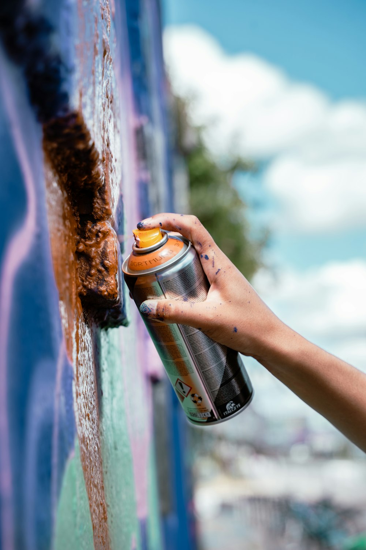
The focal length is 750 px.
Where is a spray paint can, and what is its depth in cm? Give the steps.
Location: (183, 344)
Endpoints: (144, 230), (224, 420)
Apparent size = sqrt((224 - 144)^2 + (420 - 230)^2) = 206 px
Real size ≈ 18.5 cm
Depth = focal length * real size / apparent size = 750 * 18.5 / 206 = 67.4 cm
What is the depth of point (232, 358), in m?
0.70
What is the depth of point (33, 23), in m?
0.48
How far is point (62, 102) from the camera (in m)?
0.51
